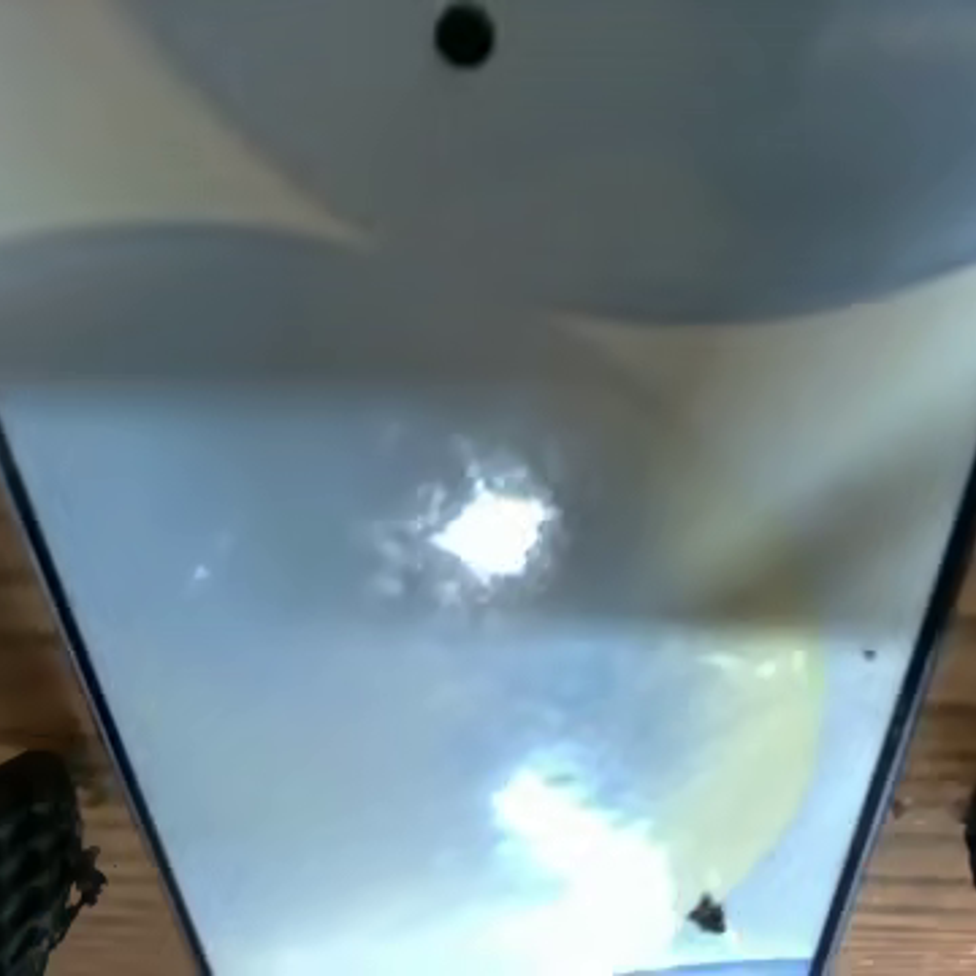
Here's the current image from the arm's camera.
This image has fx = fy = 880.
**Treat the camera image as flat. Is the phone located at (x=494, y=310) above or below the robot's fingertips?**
Above.

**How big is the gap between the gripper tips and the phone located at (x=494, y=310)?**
5.7 centimeters.

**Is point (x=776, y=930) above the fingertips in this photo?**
No.

